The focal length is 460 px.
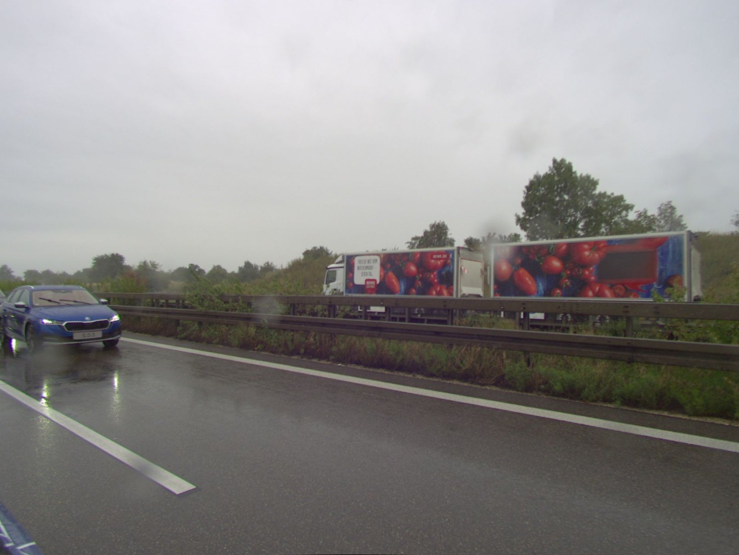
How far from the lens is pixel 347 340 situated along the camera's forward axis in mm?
9006

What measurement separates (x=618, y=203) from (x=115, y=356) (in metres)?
56.7

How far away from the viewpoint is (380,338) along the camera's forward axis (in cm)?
838

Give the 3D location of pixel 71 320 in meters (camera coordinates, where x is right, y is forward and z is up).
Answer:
(-6.63, 10.02, -0.93)

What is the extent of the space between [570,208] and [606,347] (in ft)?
156

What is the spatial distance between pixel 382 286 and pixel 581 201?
117 ft

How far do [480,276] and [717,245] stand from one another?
855cm

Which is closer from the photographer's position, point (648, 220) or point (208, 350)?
point (208, 350)

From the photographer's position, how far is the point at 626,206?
2149 inches

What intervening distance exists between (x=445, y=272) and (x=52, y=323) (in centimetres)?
1652

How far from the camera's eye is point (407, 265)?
78.2ft

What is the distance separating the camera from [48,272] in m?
9.84

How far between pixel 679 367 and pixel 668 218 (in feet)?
113

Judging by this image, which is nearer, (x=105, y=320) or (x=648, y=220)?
(x=105, y=320)

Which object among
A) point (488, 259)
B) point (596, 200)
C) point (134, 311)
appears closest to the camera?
point (134, 311)

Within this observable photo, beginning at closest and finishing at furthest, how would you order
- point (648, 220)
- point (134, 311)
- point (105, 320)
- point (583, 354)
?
point (583, 354) → point (105, 320) → point (134, 311) → point (648, 220)

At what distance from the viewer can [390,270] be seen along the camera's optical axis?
24.5 m

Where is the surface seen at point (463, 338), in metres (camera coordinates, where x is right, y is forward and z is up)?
(1.47, 7.33, -0.94)

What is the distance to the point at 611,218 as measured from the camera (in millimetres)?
54667

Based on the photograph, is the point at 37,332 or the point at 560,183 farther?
the point at 560,183

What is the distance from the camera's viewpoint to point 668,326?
799 cm

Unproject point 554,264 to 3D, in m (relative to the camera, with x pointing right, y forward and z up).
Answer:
(7.61, 19.26, 0.50)

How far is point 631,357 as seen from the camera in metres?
5.89
